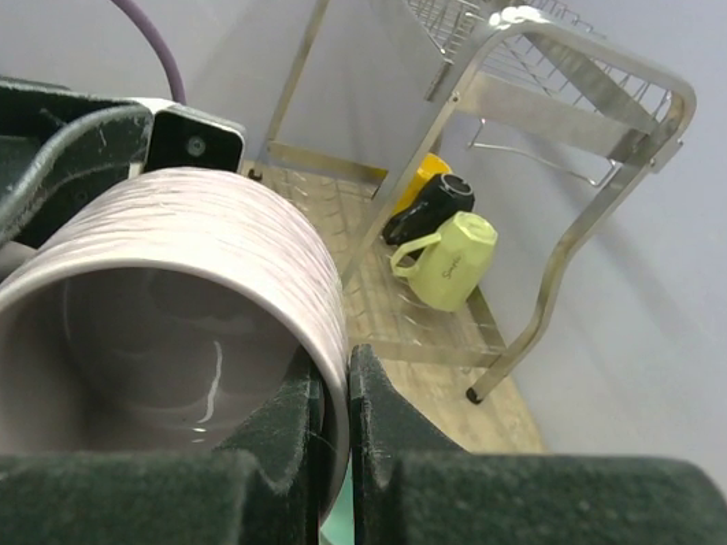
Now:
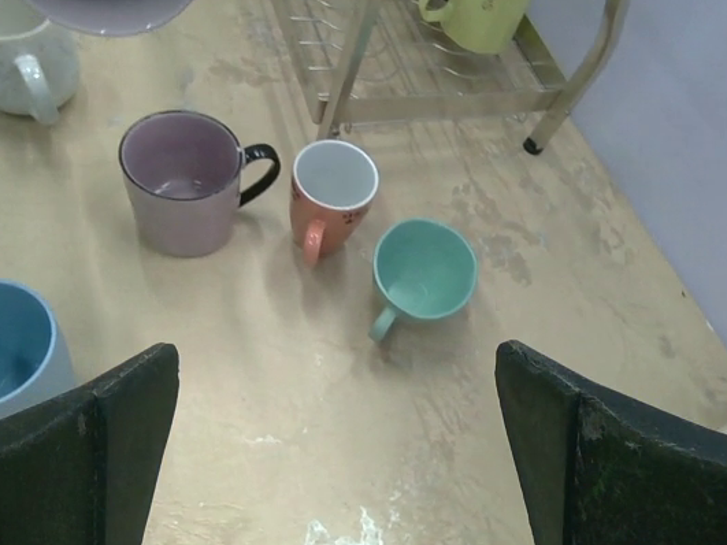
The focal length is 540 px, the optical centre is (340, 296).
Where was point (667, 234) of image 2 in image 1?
hidden
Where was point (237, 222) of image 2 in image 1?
hidden
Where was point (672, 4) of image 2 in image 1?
[592, 305]
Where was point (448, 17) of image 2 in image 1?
[414, 275]
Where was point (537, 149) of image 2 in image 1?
[477, 400]
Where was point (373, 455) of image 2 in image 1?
out of view
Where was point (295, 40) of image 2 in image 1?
hidden
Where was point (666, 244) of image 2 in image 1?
hidden
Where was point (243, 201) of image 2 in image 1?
hidden
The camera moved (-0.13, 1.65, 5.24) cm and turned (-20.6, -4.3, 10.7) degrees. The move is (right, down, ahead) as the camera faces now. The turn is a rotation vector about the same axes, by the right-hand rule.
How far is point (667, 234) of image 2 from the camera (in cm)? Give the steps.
Match in image 1: hidden, so can't triangulate
Depth ≈ 57.7 cm
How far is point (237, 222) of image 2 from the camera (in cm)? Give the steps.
Match in image 1: hidden, so can't triangulate
Depth ≈ 48.7 cm
